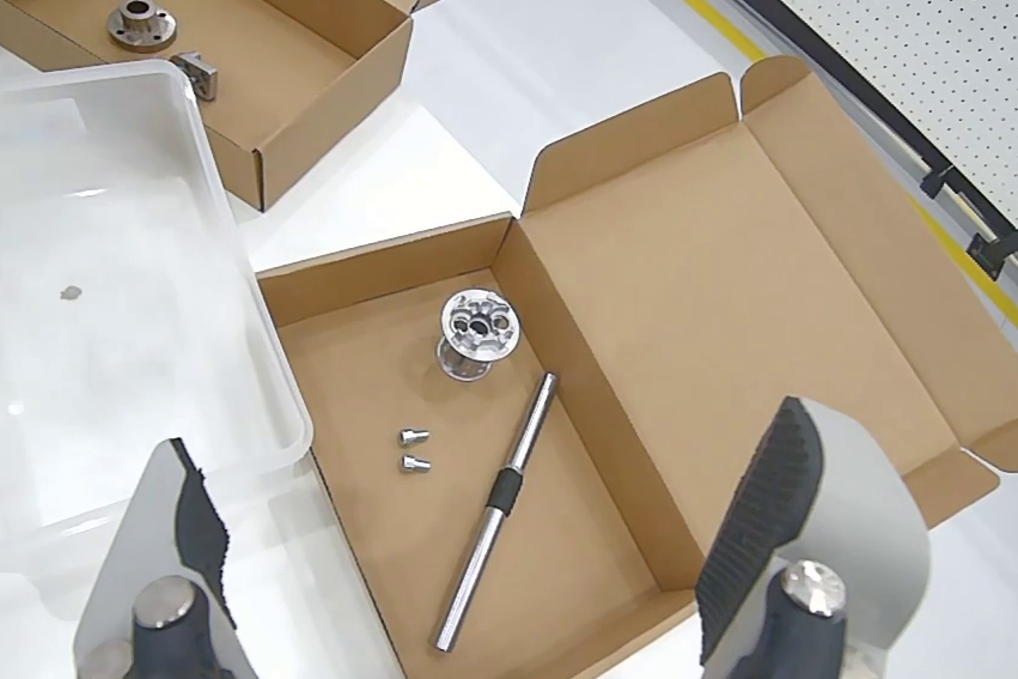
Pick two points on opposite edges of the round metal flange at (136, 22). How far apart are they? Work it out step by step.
True span ≈ 5.0 cm
Endpoints: (116, 9), (168, 44)
Apparent span = √((168 − 116)² + (44 − 9)²) = 63 px
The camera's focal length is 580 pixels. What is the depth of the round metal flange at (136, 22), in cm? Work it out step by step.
Distance from the camera = focal length × true span ÷ apparent span = 580 × 5.0 ÷ 63 = 46.0 cm
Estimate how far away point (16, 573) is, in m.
0.321
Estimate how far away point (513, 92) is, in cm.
141.4
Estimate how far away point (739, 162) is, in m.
0.459
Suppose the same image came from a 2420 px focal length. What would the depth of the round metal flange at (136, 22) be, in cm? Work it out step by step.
Distance from the camera = focal length × true span ÷ apparent span = 2420 × 5.0 ÷ 63 = 192.1 cm
